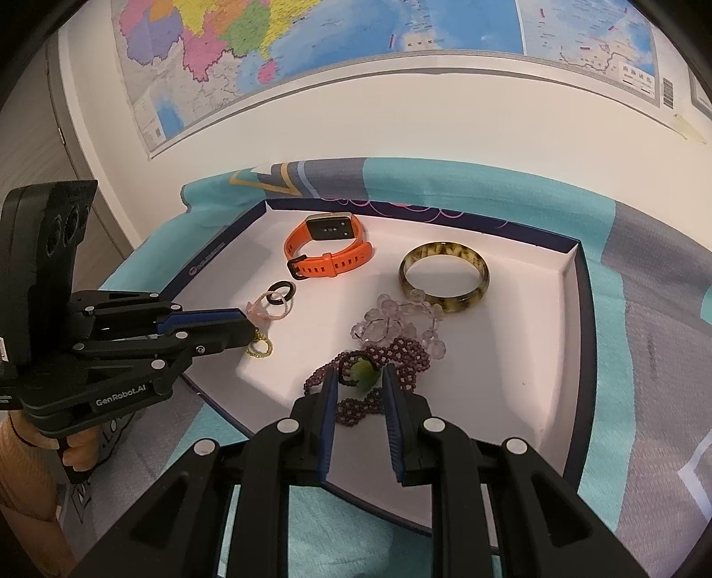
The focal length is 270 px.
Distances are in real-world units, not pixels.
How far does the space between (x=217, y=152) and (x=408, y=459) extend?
0.494m

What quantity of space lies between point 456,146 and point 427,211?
9.0 centimetres

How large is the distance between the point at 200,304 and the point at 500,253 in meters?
0.244

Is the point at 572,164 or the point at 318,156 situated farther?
the point at 318,156

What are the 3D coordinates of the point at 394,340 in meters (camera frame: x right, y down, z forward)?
(0.019, 0.017, 0.140)

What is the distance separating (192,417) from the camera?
14.5cm

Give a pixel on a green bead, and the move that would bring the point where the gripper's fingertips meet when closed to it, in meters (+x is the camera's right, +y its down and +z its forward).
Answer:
(364,371), offset (0.002, -0.004, 0.006)

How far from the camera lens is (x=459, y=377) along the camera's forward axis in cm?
13.2

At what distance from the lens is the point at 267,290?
20.8cm

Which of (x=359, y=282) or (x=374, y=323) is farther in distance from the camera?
(x=359, y=282)

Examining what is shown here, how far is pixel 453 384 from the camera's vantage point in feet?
0.428

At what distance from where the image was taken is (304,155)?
0.986 feet

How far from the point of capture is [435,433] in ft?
0.241

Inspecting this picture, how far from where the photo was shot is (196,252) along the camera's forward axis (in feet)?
0.955

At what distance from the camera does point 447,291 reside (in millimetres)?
171

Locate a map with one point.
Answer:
(356, 45)

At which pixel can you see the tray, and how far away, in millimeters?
(574,311), 127 millimeters

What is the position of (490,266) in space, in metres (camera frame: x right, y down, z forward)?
(0.094, -0.029, 0.176)

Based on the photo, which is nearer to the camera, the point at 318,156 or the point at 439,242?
the point at 439,242

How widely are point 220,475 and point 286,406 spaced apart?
0.257 ft
